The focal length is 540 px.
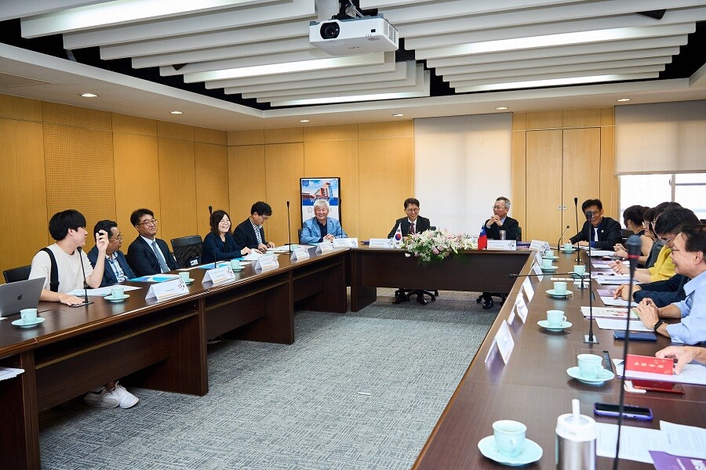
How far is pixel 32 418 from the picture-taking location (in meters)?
2.48

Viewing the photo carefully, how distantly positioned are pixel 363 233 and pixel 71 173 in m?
4.49

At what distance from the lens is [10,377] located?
2.29 meters

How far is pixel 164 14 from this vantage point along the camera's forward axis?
12.6 ft

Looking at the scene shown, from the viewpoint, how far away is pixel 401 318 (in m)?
5.92

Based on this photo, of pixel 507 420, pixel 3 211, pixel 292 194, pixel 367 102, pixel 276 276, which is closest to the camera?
pixel 507 420

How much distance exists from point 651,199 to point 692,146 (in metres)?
0.86

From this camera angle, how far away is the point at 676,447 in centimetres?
133

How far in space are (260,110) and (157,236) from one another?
2405mm

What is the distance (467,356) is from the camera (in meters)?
4.51

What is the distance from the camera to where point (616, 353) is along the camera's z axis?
2.13 metres

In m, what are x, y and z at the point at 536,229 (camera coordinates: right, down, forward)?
(2.80, -0.09, 8.27)

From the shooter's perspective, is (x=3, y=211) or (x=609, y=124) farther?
(x=609, y=124)

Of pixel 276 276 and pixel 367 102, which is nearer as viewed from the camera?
pixel 276 276

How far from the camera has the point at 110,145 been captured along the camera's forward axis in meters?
7.27

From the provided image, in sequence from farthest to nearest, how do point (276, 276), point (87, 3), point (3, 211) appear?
1. point (3, 211)
2. point (276, 276)
3. point (87, 3)

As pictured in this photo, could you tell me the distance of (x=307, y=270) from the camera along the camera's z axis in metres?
5.69

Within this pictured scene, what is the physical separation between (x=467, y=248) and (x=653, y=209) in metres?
2.00

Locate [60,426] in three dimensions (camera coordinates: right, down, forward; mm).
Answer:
(-1742, 1143, 3238)

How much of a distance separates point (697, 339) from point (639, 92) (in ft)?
17.7

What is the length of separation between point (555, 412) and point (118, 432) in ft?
8.49

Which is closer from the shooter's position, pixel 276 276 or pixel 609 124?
pixel 276 276

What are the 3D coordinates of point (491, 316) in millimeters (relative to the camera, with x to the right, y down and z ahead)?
(1513, 887, 5938)
